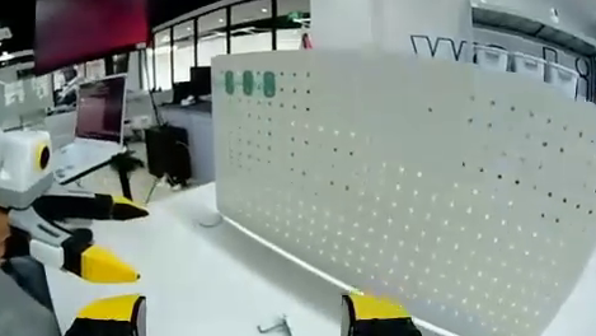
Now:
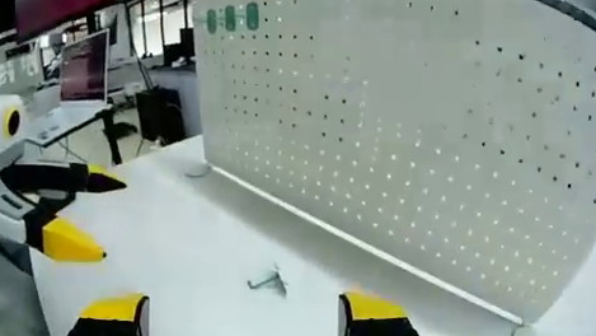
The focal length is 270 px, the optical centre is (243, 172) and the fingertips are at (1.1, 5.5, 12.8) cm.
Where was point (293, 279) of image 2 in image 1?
[299, 325]
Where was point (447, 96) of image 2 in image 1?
[444, 153]
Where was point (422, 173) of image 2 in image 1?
[420, 218]
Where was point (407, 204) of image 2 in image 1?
[406, 245]
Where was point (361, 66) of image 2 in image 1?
[367, 127]
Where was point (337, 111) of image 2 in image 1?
[343, 173]
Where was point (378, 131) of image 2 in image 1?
[380, 185]
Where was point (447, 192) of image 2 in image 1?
[443, 234]
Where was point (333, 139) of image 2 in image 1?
[339, 198]
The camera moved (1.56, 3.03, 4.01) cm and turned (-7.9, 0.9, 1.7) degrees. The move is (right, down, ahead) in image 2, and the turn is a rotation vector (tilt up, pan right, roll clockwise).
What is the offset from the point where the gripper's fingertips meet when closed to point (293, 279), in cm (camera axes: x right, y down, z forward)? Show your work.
In image 1: (299, 325)
Lens distortion: too large to triangulate
Depth: about 32.7 cm
Right of the camera: about 6.5 cm
Down from the camera: about 13.8 cm
From the fingertips = (right, down, depth) - fingertips = (6.5, 13.8, 32.7) - (1.1, 5.5, 12.8) = (5.4, 8.3, 19.9) cm
If I closed now, would that point be between the fingertips? no
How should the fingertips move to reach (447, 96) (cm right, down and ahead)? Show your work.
In image 1: (444, 153)
Lens distortion: too large to triangulate
Depth: about 21.1 cm
Right of the camera: about 21.2 cm
Down from the camera: about -8.0 cm
From the fingertips = (right, down, depth) - fingertips = (21.2, -8.0, 21.1) - (1.1, 5.5, 12.8) = (20.1, -13.5, 8.3) cm
If I closed now, would that point be between the fingertips? no
